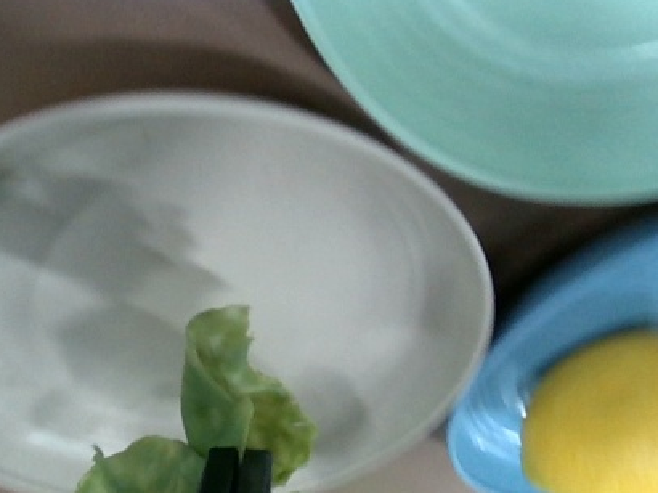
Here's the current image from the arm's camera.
(1) How much farther from the camera is the spot at 532,379 than the spot at 429,61?
Solution: 4.1in
